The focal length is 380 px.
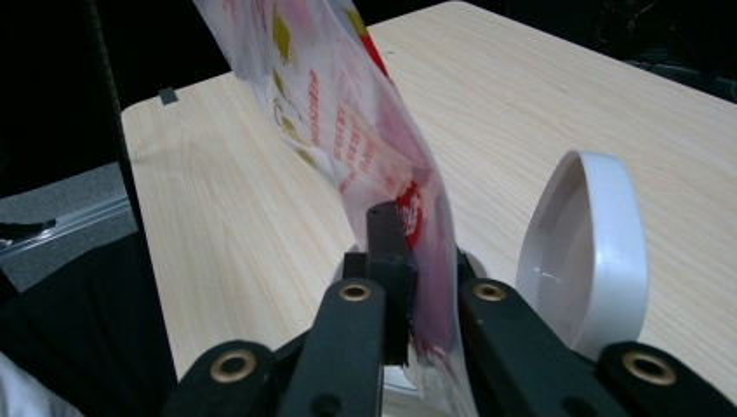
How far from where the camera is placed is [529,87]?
467 millimetres

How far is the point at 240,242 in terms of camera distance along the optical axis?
0.335m

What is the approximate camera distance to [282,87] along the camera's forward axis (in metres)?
0.165

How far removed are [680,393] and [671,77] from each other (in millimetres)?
1946

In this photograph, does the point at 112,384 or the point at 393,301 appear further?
the point at 112,384

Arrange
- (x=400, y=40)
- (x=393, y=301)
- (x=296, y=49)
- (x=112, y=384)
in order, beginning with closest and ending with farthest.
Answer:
(x=393, y=301) < (x=296, y=49) < (x=112, y=384) < (x=400, y=40)

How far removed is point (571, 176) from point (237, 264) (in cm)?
26.6

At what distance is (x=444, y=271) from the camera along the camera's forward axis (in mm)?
76

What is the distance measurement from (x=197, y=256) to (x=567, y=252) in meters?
0.292

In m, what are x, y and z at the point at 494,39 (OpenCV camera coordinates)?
(0.190, -0.254, 0.565)

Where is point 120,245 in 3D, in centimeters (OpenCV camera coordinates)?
(-29.2, 4.5, 44.3)

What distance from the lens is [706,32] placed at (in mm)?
1447

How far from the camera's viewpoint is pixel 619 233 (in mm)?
94

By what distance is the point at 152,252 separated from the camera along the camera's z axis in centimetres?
33.6

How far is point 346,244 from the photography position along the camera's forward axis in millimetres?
324

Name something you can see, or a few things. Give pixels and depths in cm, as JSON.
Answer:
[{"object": "bag", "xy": [365, 131], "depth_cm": 11.8}, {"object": "lid", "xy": [581, 249], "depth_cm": 14.0}]

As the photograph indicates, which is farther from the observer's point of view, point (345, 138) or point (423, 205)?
point (345, 138)

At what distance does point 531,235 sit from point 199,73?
49.99 inches
